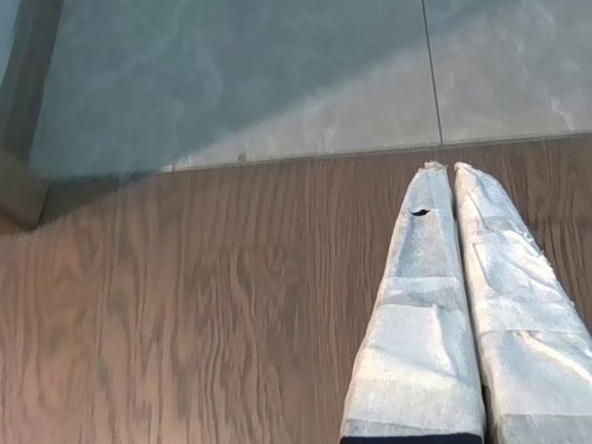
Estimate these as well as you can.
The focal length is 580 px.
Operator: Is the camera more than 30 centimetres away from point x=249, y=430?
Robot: yes
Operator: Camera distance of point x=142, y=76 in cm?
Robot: Close to 93.2 centimetres.
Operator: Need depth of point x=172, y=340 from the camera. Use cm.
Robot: It's about 75.1 centimetres away.
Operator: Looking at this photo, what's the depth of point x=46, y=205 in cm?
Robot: It's about 86.5 centimetres away.
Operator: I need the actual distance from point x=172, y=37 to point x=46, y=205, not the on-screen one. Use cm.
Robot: It's about 31.7 centimetres.
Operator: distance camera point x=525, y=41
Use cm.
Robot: It's 84.5 centimetres away.
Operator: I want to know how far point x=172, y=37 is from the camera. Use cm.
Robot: About 95.7 centimetres.
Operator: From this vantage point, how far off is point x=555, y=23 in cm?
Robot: Somewhere near 85.1 centimetres.
